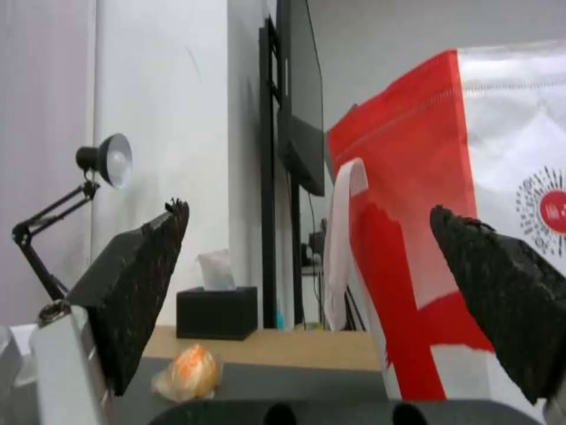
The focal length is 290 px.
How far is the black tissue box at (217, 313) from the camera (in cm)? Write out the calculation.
Physical size ≈ 22.5 cm
Endpoints: (176, 313), (257, 313)
Size in pixels = 257 - 176 = 81 px
Depth = focal length × physical size / size in pixels = 290 × 22.5 / 81 = 80.6 cm
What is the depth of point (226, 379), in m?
0.532
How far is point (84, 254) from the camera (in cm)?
100.8
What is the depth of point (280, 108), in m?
0.851
